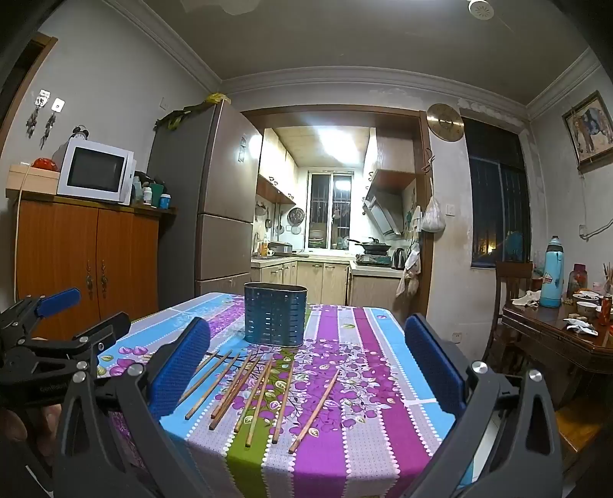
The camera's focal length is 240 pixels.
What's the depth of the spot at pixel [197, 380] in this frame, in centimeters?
approx. 33.6 centimeters

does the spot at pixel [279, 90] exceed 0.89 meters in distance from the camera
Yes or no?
yes

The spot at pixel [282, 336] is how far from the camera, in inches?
approx. 20.7 inches

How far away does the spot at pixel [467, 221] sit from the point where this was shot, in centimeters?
approx. 148.9 centimeters

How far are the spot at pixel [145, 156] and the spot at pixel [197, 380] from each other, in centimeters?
approx. 155.6 centimeters

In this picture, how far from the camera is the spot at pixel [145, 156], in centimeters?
approx. 122.7 centimeters

